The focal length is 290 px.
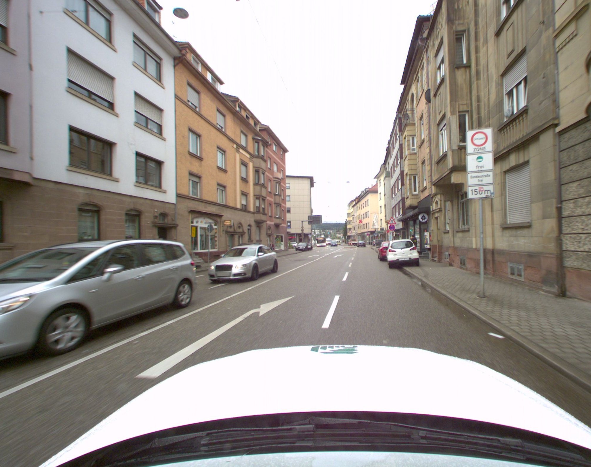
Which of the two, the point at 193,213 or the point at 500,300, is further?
the point at 193,213

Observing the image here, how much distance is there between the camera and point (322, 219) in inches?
2240

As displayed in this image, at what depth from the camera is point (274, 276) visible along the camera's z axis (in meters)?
12.9

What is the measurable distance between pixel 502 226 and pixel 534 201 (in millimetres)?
1725

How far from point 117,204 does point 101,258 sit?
1182 centimetres

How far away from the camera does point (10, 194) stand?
450 inches

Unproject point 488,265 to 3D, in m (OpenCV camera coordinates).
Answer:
(7.10, 1.15, 9.71)

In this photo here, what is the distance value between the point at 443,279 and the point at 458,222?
432cm

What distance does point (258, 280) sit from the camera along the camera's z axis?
1173 centimetres

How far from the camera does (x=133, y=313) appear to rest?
5.69m

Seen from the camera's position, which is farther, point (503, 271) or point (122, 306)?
point (503, 271)

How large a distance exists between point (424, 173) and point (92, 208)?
66.0 ft

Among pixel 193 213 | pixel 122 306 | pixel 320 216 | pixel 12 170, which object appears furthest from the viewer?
pixel 320 216

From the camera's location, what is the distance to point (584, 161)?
17.4 ft

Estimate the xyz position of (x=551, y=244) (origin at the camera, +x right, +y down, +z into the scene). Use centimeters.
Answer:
(626, 27, 628)

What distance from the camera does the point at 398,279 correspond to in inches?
422

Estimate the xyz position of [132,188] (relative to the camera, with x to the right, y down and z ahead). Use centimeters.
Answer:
(-860, -237, 1664)

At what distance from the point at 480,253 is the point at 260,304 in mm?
8375

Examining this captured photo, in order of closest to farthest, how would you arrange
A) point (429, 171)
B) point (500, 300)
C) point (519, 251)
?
point (500, 300)
point (519, 251)
point (429, 171)

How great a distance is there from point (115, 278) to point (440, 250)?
15655mm

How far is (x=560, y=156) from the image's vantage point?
237 inches

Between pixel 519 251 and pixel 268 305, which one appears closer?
pixel 268 305

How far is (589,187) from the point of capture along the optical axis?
17.0ft
